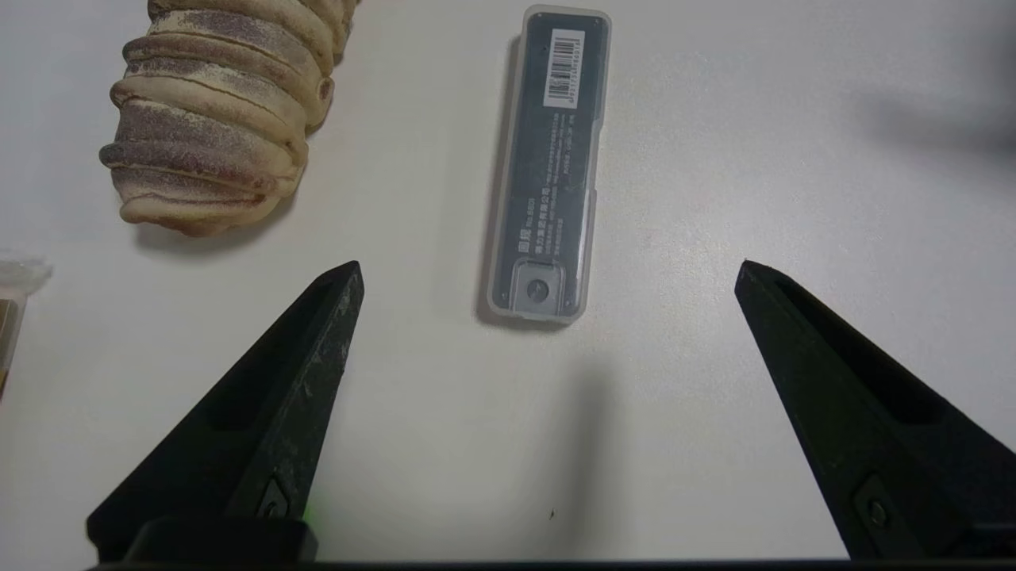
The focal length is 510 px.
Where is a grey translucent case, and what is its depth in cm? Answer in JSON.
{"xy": [548, 166], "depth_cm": 18.9}
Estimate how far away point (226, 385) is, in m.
0.082
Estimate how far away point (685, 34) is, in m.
0.215
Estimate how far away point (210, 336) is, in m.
0.197
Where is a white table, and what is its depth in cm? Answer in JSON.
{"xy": [754, 159], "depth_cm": 20.3}
